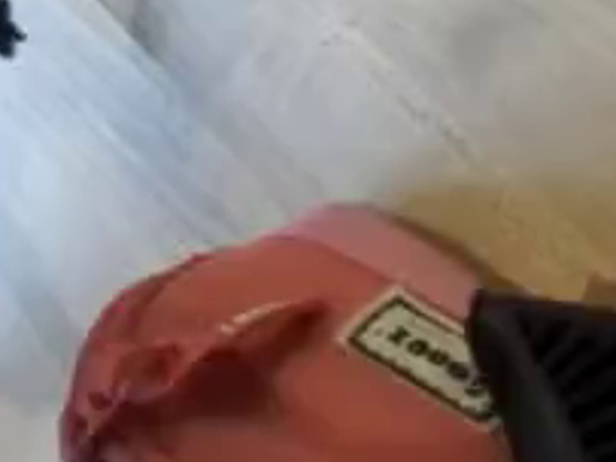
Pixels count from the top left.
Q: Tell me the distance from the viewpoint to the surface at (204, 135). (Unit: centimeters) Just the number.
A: 30.4
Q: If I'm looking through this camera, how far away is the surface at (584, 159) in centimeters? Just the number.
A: 24.8
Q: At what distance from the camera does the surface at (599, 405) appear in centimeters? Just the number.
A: 15.1
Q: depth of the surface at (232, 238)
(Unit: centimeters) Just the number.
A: 30.0
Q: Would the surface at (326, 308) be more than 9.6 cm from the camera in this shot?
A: yep
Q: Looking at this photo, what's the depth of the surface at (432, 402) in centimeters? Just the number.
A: 21.8
